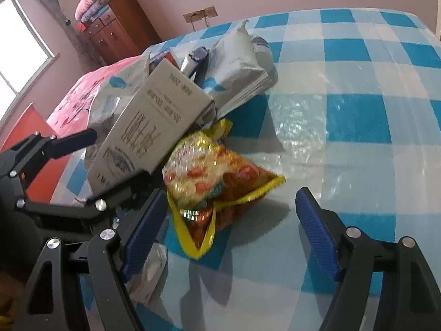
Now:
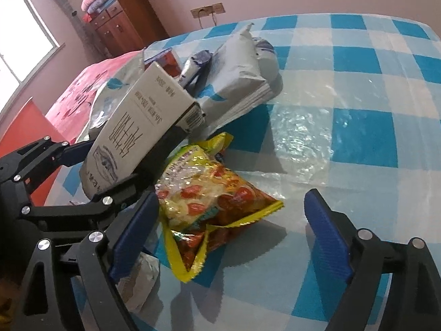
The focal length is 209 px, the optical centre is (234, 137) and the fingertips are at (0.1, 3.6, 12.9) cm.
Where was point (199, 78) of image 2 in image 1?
[197, 73]
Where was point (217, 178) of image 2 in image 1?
[221, 159]
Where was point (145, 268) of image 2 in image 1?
[153, 255]
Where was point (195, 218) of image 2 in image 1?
[202, 196]
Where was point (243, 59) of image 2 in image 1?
[242, 52]
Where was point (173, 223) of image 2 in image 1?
[182, 203]
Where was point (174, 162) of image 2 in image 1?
[179, 147]
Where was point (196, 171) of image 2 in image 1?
[200, 154]
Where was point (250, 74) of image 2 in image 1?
[250, 65]
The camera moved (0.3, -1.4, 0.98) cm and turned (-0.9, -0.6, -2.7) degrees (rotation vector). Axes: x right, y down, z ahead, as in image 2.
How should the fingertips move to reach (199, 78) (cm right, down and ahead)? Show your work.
Match in image 1: (197, 73)
Lens distortion: too large to triangulate
Depth ≈ 20.3 cm
Right of the camera ≈ -3.5 cm
Down from the camera ≈ -6.0 cm
Offset = (right, down, depth) − fingertips = (-3.5, -6.0, 20.3) − (0.1, 3.6, 12.9) = (-3.6, -9.6, 7.4) cm
Between the fingers? no
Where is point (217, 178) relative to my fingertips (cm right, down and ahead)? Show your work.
Match in image 1: (221, 159)
Lens distortion: small
Without the rotation = (221, 159) rotated by (0.9, 0.6, 2.7) degrees = (222, 155)
Parallax in y = 155 − 178 = -23 px
Pixels from centre = 155 − 137 = 18 px
Depth = (focal length × move down − pixels from centre × move ahead) ÷ parallax = (209 × (-1.4) − 18 × 0.98) ÷ (-23) = (-292.6 − 17.64) ÷ (-23) = -310.24 ÷ (-23) = 13.5 cm
Right of the camera = (x − centre x) × depth ÷ focal length = (217 − 234) × 13.5 ÷ 209 = -1.1 cm
Down from the camera = (y − centre y) × depth ÷ focal length = (178 − 137) × 13.5 ÷ 209 = 2.6 cm
Offset = (right, down, depth) − fingertips = (-1.1, 2.6, 13.5) − (0.1, 3.6, 12.9) = (-1.2, -1.0, 0.6) cm
Between the fingers? maybe
